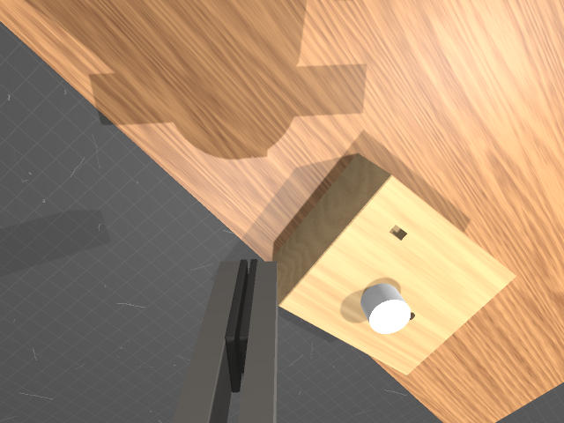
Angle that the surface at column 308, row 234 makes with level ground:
90 degrees
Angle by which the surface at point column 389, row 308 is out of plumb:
90 degrees
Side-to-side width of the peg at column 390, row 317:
1.9 centimeters
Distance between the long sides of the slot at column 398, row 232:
0.4 centimeters
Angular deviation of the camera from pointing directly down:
23 degrees
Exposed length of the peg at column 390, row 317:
1.2 centimeters
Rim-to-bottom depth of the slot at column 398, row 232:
0.5 centimeters
